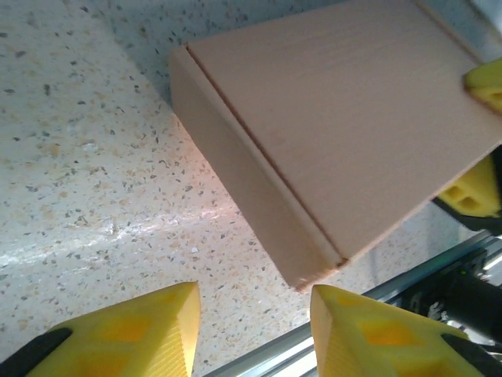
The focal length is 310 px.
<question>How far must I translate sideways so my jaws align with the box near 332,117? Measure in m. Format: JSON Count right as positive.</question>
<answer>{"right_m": 0.029}</answer>
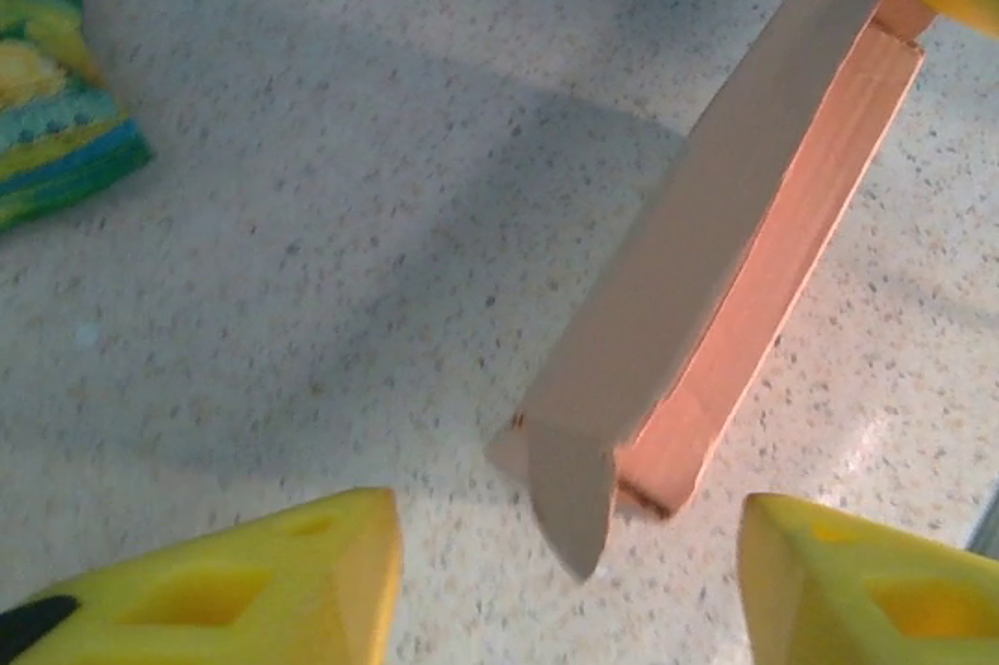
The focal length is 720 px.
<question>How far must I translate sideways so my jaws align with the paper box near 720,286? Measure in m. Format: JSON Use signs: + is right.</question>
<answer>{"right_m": 0.031}</answer>
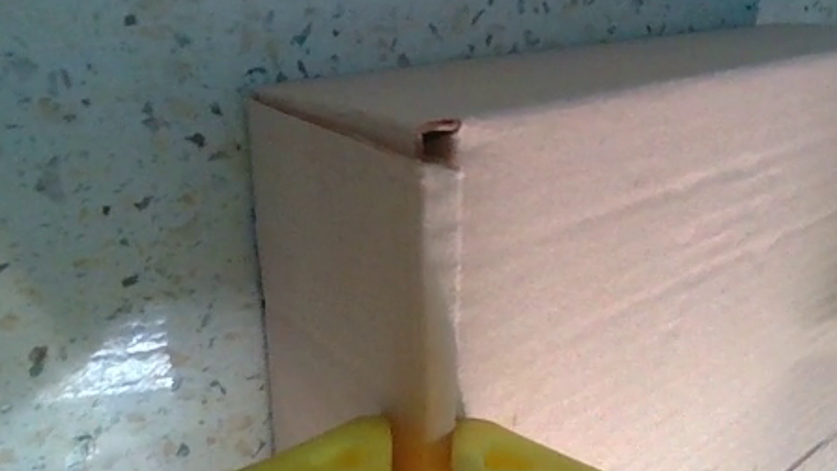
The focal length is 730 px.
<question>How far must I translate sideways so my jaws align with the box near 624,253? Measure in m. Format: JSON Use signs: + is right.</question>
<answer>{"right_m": 0.029}</answer>
